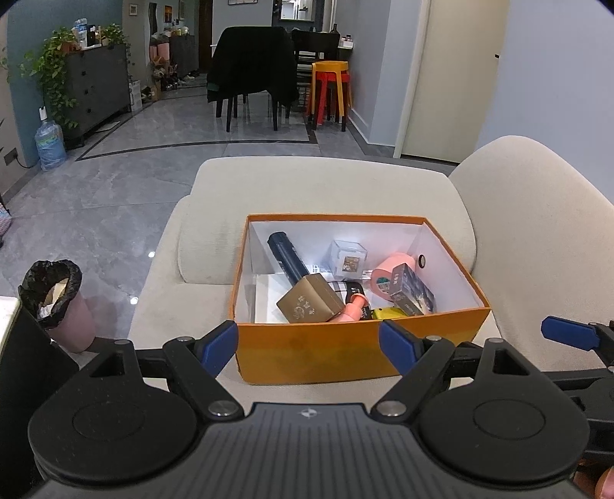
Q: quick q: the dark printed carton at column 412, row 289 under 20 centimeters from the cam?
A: No.
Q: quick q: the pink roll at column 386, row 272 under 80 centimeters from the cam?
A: Yes.
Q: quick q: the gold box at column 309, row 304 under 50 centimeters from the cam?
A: Yes.
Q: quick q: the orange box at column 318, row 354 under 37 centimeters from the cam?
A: Yes.
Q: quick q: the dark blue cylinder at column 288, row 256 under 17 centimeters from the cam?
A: No.
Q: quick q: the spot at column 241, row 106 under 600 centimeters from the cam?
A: Yes.
